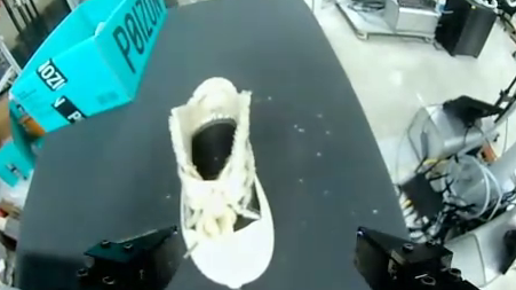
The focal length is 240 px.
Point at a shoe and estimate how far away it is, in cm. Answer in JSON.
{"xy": [228, 229], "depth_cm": 20.6}
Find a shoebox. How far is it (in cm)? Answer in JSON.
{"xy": [85, 71], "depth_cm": 31.8}
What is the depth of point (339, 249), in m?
0.243
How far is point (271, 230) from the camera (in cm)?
23.8
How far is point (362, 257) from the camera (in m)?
0.091
